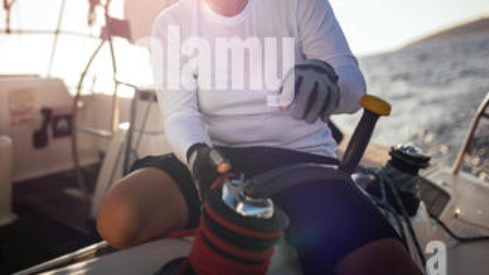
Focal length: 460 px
[request] how long is the dark shorts actually, not in the image
[reply] 484 millimetres
[request] Determine the physical width of the black sailing glove at <314, 91>.
[reply] 114 millimetres
[request] Which is further off, the dark shorts or the winch at <226, 244>?
[reply] the dark shorts
[request] Camera-to-black sailing glove at <314, 91> range?
[reply] 821 millimetres
